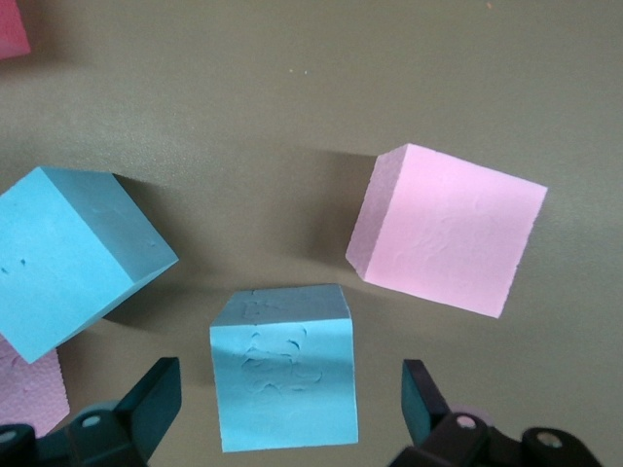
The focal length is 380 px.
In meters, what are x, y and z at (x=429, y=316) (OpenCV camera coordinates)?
(0.069, 0.047, 0.224)

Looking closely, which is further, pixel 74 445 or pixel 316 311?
pixel 316 311

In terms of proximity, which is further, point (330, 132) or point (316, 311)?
point (330, 132)

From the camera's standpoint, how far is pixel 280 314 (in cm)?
17.1

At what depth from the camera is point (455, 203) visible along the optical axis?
0.509ft

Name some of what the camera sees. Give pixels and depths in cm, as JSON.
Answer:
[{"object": "blue block", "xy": [284, 365], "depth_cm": 16.1}, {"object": "pink block", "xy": [448, 229], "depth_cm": 15.6}]

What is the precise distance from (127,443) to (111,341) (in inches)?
5.98

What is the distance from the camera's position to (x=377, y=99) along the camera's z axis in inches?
8.20

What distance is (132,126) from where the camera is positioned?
20.7cm

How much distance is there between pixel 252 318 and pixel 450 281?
0.087 m

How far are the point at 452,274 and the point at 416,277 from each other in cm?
1.5

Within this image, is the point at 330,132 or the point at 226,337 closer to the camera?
the point at 226,337

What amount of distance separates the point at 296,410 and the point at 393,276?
7.1cm

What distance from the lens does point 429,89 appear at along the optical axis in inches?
8.20

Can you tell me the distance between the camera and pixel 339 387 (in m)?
0.162

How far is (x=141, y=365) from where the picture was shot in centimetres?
22.3

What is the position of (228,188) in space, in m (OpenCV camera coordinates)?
(-0.048, -0.028, 0.212)

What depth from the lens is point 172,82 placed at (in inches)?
8.05
